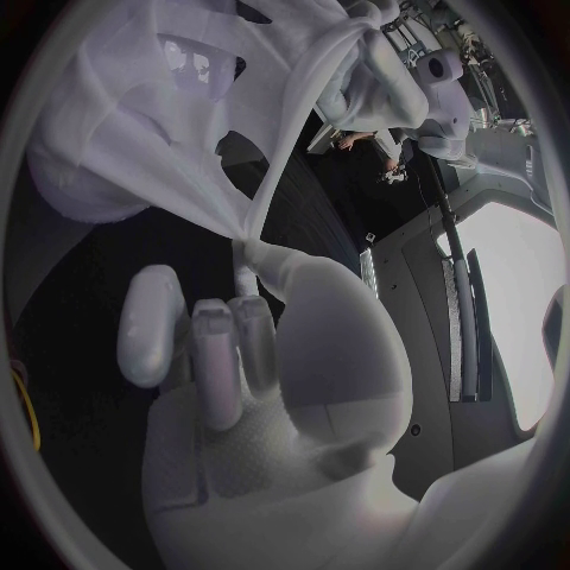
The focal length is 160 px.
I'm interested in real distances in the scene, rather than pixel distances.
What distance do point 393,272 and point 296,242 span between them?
1.753 meters

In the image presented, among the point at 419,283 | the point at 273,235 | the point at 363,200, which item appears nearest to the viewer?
the point at 273,235

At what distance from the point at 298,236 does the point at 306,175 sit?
1166mm

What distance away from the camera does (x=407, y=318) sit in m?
1.491

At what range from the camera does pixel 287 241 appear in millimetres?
1108

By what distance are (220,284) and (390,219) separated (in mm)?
2888

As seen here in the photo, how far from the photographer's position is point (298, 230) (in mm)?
1273

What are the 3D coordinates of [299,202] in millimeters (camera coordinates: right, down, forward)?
(176, -641, 1479)

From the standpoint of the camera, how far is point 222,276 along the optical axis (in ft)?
2.236

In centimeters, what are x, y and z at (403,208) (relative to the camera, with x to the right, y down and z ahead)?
(204.5, -103.8, 215.7)

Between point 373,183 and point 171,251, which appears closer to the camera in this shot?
point 171,251

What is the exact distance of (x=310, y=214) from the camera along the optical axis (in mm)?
1575

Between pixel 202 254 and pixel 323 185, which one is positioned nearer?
pixel 202 254

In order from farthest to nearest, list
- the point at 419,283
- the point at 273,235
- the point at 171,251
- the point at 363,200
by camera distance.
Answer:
the point at 363,200 > the point at 419,283 > the point at 273,235 > the point at 171,251

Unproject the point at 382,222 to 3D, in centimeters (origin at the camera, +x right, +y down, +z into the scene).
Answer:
(178.1, -88.3, 244.1)

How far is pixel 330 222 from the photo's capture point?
2.034 metres

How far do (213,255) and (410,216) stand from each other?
3.045 m

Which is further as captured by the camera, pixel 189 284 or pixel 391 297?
pixel 391 297

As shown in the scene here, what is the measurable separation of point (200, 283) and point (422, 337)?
190.8 cm

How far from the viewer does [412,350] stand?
125.2 centimetres

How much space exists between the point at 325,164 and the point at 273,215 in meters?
1.734

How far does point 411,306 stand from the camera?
5.006 feet

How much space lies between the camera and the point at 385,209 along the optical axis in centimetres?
229.7
